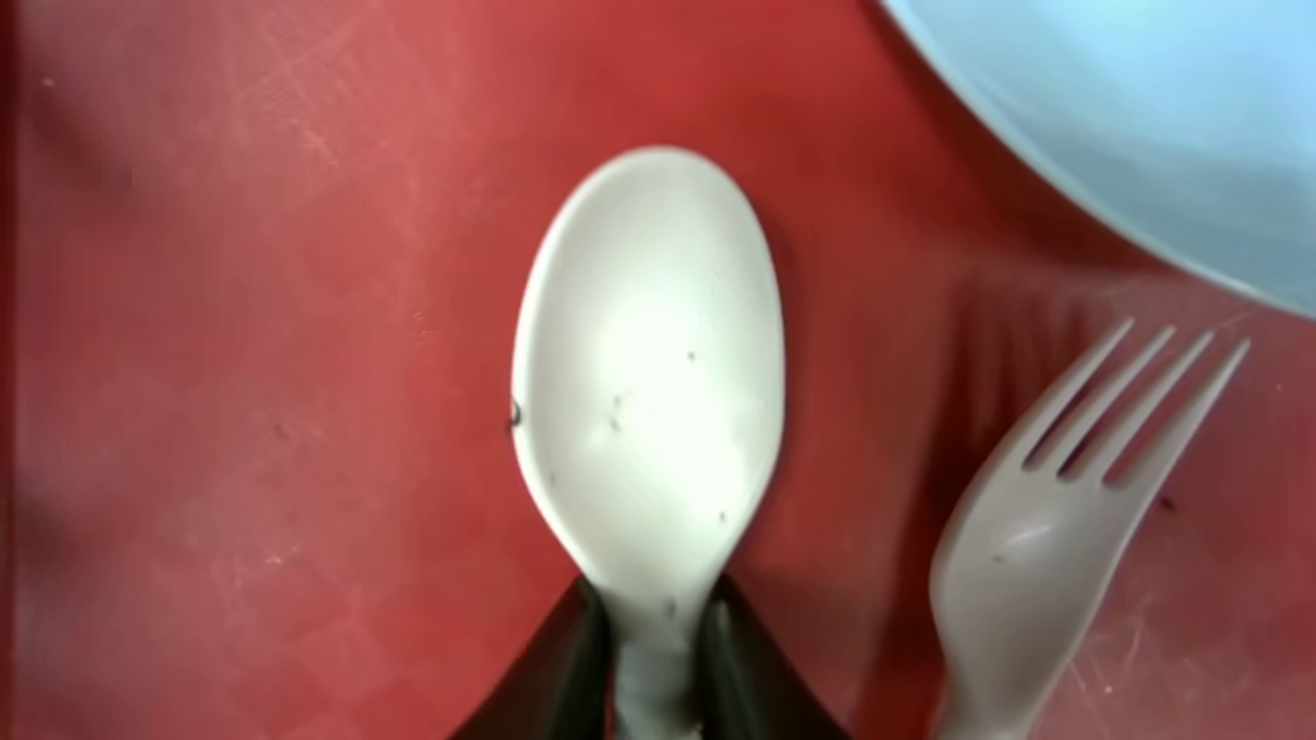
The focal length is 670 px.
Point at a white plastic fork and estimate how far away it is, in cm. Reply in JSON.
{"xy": [1039, 531], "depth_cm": 9.4}
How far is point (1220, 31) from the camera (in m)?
0.077
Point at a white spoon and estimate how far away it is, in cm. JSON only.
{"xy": [650, 356], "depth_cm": 8.2}
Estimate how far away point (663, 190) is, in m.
0.080
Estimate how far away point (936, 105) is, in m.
0.082
